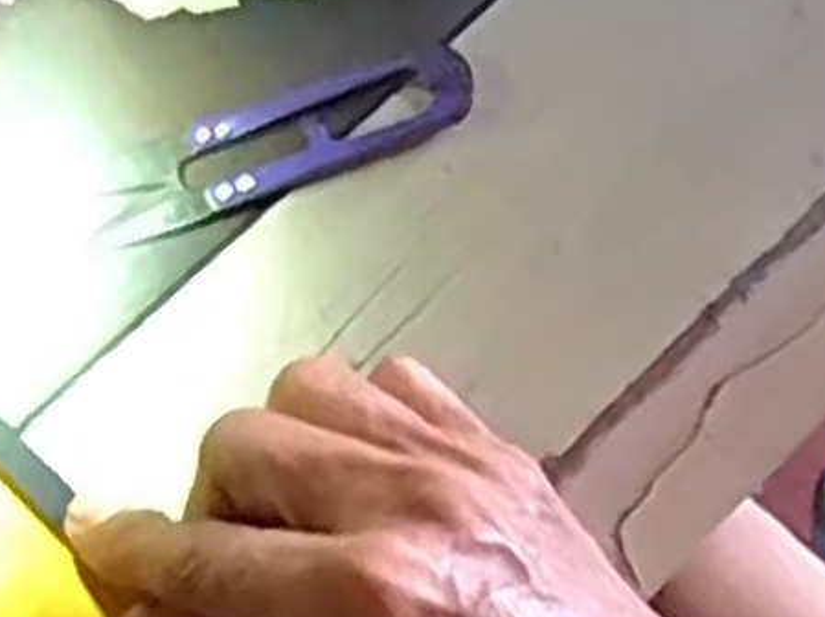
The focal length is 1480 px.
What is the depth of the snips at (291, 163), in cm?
35.4
